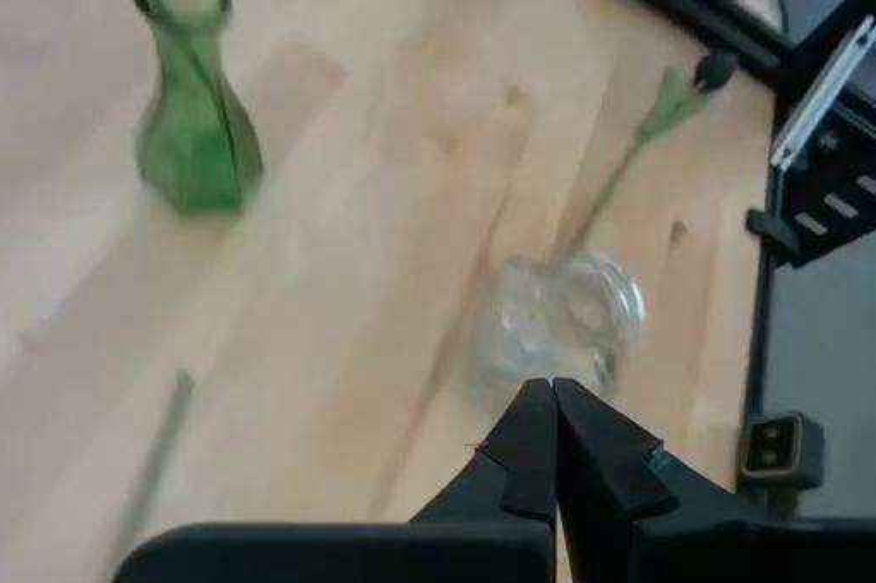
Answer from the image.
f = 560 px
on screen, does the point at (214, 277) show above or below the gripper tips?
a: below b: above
b
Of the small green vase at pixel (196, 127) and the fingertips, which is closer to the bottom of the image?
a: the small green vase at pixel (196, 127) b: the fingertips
b
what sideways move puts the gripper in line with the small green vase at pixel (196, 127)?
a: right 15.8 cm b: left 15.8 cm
b
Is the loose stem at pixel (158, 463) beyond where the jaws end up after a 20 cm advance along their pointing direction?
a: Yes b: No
b
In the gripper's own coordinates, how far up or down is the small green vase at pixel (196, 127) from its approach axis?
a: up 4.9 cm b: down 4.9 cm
a
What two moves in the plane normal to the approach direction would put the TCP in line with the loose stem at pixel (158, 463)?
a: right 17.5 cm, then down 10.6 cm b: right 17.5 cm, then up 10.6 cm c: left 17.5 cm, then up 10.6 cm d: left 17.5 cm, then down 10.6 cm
d
